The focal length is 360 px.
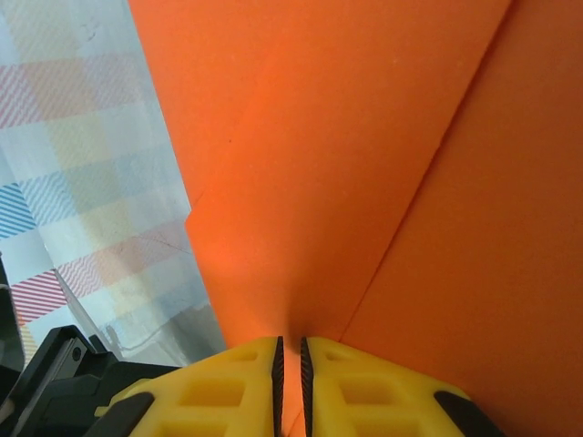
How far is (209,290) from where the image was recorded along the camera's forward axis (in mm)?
126

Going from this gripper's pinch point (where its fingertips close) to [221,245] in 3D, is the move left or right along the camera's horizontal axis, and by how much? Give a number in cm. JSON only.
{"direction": "left", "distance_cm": 2.1}

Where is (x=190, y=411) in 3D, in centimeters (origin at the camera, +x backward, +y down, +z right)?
(-5.7, 3.1, -1.6)

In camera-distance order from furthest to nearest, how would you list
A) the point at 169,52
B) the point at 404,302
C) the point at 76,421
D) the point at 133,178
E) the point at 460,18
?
the point at 133,178 → the point at 76,421 → the point at 169,52 → the point at 404,302 → the point at 460,18

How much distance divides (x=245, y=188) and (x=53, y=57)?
14.8 cm

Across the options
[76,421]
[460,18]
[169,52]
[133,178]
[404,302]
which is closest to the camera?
[460,18]

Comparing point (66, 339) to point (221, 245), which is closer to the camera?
point (221, 245)

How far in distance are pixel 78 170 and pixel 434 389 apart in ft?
0.741

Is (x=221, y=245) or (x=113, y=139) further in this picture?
(x=113, y=139)

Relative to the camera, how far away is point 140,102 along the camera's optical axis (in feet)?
0.382

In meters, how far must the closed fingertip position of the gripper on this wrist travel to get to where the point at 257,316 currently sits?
0.017

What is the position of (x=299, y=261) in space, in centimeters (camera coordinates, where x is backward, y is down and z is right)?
(-8.0, 0.9, 0.3)

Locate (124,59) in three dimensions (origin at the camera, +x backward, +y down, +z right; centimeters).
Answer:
(-11.3, -5.1, -5.2)

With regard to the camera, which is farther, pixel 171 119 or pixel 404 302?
pixel 171 119

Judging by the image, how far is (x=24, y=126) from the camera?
12.05 inches

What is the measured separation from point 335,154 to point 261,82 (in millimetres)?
21

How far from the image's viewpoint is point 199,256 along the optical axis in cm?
12.1

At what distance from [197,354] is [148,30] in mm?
143

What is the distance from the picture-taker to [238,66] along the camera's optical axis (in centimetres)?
7.1

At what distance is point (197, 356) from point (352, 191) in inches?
5.77

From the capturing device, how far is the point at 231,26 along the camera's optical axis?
6.9 cm

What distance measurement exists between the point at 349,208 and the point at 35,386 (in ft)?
0.492

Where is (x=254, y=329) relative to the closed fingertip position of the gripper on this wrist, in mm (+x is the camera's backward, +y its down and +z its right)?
(-17, -2, -11)

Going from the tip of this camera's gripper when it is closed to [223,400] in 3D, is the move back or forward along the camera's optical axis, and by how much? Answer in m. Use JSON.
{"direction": "back", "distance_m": 0.023}

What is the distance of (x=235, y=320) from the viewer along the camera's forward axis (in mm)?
118

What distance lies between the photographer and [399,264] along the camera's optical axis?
0.061 metres

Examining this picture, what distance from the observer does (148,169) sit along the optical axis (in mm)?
133
